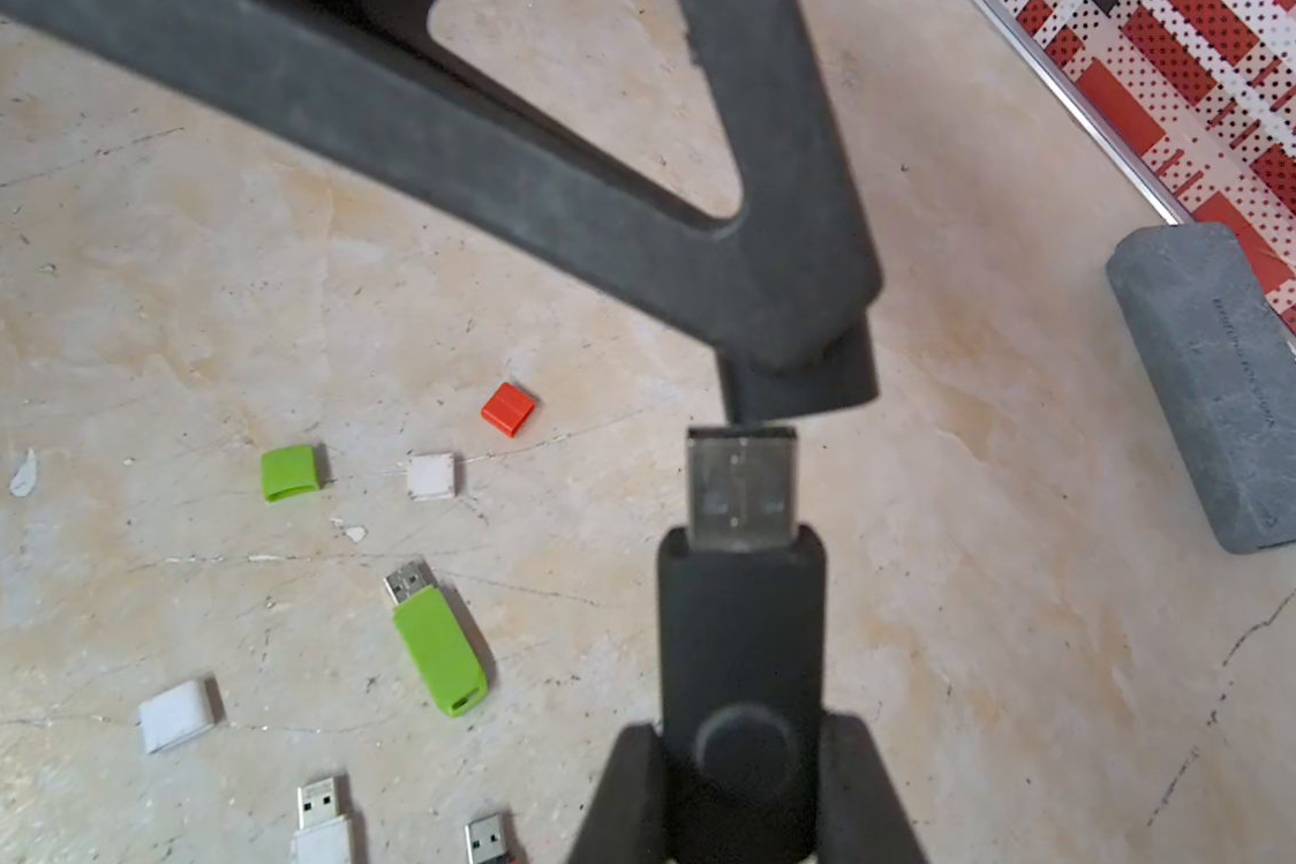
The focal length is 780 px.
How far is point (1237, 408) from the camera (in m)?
0.384
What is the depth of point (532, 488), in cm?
32.8
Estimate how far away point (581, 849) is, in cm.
7.5
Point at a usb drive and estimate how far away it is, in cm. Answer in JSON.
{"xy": [422, 618], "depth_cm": 29.1}
